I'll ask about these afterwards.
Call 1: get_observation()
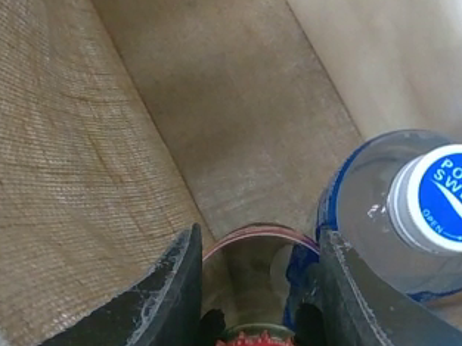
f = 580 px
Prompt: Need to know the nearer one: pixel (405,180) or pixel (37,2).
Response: Pixel (405,180).

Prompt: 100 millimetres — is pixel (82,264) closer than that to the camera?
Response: No.

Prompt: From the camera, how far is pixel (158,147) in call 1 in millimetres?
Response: 362 millimetres.

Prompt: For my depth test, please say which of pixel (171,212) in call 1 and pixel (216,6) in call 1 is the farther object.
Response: Pixel (216,6) in call 1.

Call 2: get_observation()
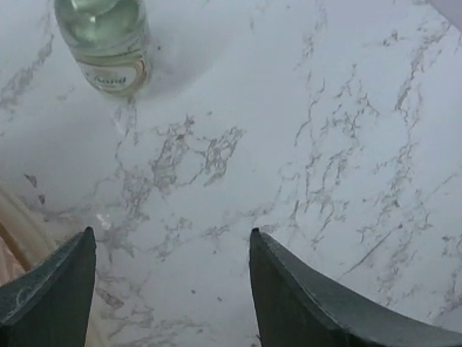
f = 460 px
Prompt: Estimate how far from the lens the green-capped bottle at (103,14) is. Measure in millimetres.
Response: 296 millimetres.

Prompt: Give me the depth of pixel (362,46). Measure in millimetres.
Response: 444 millimetres.

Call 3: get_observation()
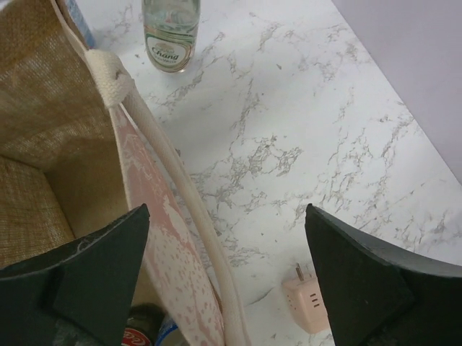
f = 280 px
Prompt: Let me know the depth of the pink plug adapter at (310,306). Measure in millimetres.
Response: 342 millimetres.

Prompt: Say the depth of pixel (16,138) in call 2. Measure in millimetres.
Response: 400 millimetres.

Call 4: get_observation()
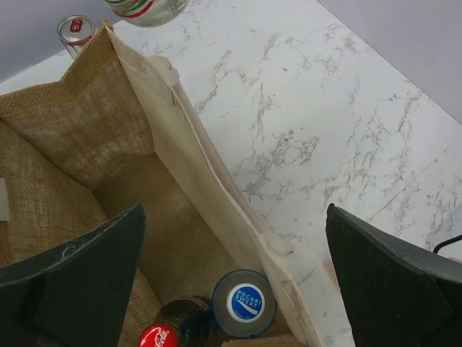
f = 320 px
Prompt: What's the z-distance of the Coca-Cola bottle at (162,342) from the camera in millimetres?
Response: 212 millimetres.

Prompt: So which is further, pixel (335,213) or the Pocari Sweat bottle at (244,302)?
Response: The Pocari Sweat bottle at (244,302).

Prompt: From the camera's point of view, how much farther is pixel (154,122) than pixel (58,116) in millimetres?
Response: 98 millimetres.

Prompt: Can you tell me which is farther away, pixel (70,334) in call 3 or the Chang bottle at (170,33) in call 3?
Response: The Chang bottle at (170,33) in call 3.

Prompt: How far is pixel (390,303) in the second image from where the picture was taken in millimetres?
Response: 395 millimetres.

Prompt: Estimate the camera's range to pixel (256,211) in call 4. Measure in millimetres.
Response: 496 millimetres.

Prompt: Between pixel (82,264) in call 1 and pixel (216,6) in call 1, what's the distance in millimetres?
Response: 239 millimetres.

